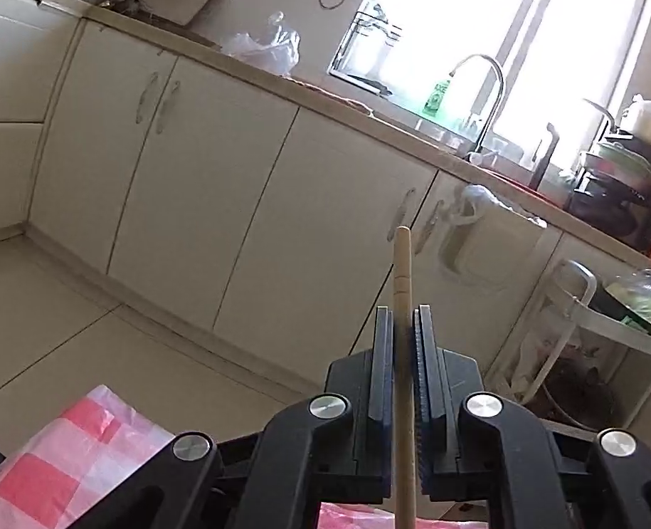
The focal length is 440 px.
Prompt: Depth of the spot at (36,192) from the viewer?
Response: 118.3 cm

Prompt: Depth of the spot at (399,137) from the viewer?
Response: 100.4 cm

Prompt: Estimate how far from the lens the spot at (371,97) is.
Response: 151.7 cm

